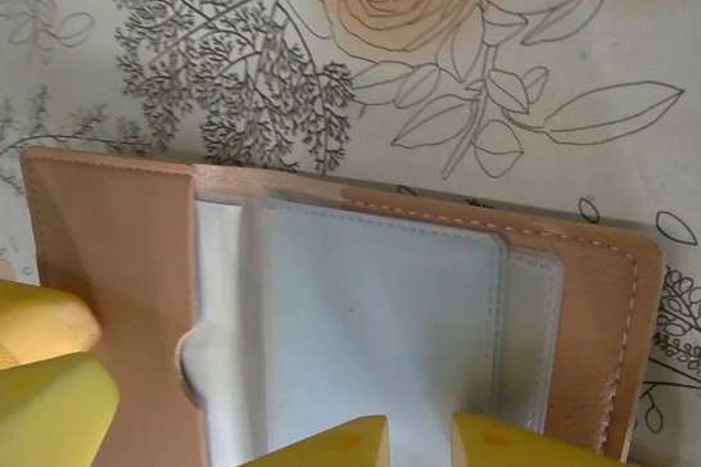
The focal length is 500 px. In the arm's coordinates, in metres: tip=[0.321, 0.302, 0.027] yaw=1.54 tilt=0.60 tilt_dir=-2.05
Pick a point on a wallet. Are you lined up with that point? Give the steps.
Wallet: pixel (275, 305)
Where the gripper would land if lowered vertically: (434, 424)
Error right in the picture ~ -0.039 m
Error up in the picture ~ 0.019 m
Picture right, in the arm's axes = (cos(yaw), sin(yaw)) = (cos(1.54), sin(1.54)) = (0.031, 1.000)
Picture up, in the arm's axes = (-sin(yaw), cos(yaw)) = (-1.000, 0.031)
Move = error right * picture right + error up * picture up = -0.039 * (0.031, 1.000) + 0.019 * (-1.000, 0.031) = (-0.020, -0.038) m
Target = tip + move = (0.321, 0.302) + (-0.020, -0.038) = (0.301, 0.264) m
Length of the move = sqrt((-0.020)**2 + (-0.038)**2) = 0.043 m
Lined up (within 0.02 m)? 0.043 >= 0.02, so no
